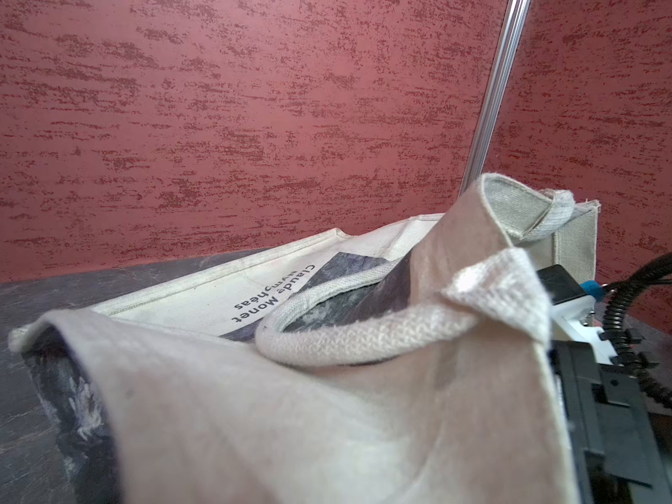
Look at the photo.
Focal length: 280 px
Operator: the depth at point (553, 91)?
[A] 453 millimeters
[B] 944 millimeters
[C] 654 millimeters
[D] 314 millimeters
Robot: C
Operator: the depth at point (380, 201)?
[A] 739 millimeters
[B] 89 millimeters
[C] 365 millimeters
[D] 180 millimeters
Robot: A
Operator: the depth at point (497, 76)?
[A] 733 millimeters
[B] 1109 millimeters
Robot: A
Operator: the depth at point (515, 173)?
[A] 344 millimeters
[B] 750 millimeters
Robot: B
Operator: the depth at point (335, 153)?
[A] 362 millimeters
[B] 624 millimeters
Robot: B
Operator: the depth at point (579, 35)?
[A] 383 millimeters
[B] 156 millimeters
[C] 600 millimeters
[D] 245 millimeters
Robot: C
